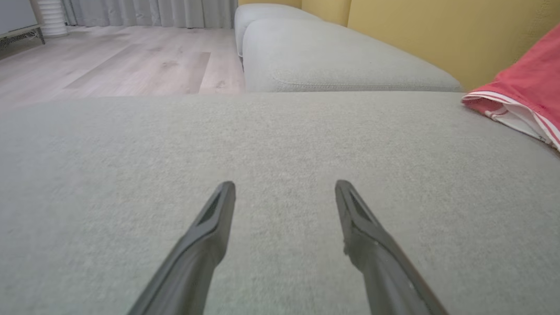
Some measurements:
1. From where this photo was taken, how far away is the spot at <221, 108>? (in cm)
About 33.7 cm from the camera.
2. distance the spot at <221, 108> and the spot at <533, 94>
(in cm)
It's about 39.8 cm.
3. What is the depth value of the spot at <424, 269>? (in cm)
The camera is 15.6 cm from the spot at <424, 269>.
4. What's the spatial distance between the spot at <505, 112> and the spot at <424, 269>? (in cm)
31.1 cm or so.
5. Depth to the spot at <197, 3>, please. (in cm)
Estimated at 311.6 cm.
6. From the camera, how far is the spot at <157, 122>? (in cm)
29.6 cm, roughly.
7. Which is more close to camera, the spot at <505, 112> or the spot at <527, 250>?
The spot at <527, 250>, by the look of it.
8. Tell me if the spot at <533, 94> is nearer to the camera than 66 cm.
yes
